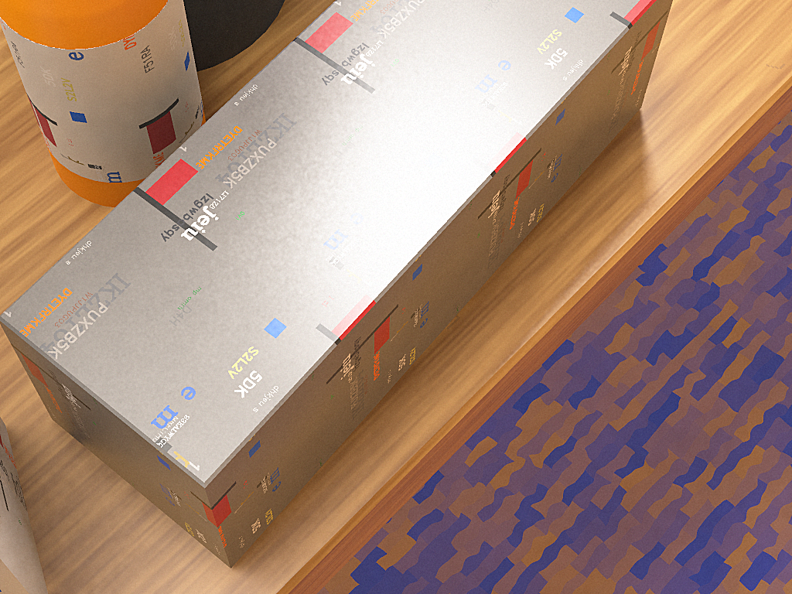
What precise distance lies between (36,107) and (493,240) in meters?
0.138

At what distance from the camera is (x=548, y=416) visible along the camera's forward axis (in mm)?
1123

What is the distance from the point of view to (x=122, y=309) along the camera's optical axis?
341 millimetres

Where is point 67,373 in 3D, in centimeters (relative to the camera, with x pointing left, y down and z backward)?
(7.9, 1.8, -33.3)

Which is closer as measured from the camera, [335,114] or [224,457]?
[224,457]

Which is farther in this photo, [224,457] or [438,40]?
[438,40]

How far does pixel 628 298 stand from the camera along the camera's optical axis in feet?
3.854

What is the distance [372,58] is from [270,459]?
0.113 m

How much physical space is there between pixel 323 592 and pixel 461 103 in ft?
2.432

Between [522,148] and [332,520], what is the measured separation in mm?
116

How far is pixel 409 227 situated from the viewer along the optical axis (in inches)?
13.88

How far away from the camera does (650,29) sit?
40.2cm

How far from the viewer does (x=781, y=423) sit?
3.686ft

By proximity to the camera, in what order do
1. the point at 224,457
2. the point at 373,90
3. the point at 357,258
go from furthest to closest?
the point at 373,90
the point at 357,258
the point at 224,457

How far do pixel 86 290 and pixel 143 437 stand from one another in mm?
43

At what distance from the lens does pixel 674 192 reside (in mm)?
438

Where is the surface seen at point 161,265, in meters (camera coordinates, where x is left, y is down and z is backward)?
(0.059, -0.008, -0.346)

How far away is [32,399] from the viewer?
402 millimetres

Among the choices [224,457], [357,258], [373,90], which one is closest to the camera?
[224,457]

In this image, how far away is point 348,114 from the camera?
368 mm

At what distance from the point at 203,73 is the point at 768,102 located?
0.187 metres

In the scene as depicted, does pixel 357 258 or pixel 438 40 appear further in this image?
pixel 438 40

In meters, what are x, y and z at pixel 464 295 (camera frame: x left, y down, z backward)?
(-0.020, 0.000, -0.410)
